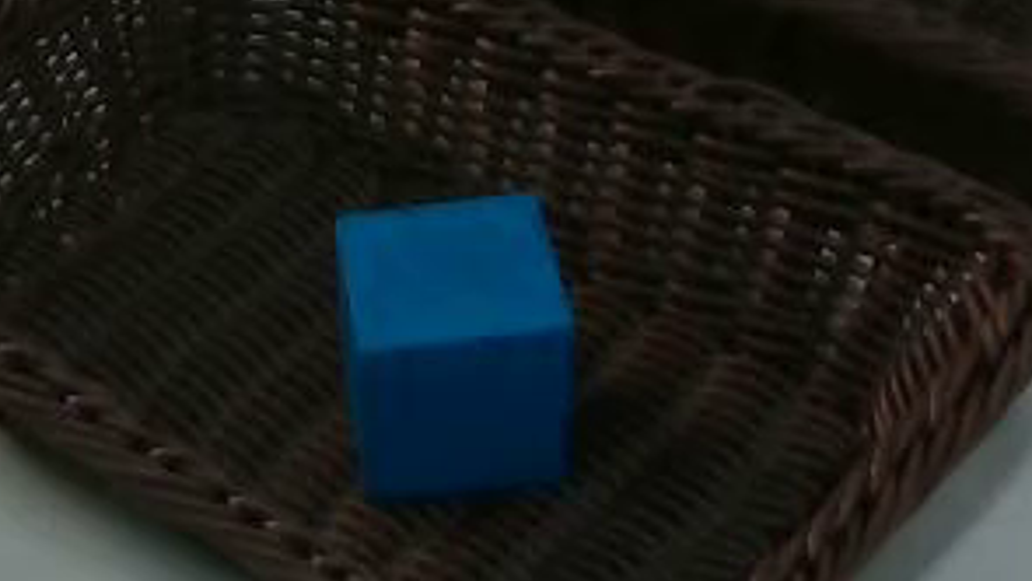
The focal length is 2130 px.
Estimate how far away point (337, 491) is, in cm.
51.8
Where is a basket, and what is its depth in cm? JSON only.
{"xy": [78, 183], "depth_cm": 59.9}
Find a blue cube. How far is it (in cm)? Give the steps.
Position in the image: (453, 295)
Opposite edges: (445, 205), (473, 491)
Span in pixels = √((473 - 445)² + (491 - 205)²) = 287 px
Physical span ≈ 6.8 cm
Distance = focal length × physical span / span in pixels = 2130 × 6.8 / 287 = 50.5 cm
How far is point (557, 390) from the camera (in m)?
0.490
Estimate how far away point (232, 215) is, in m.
0.590
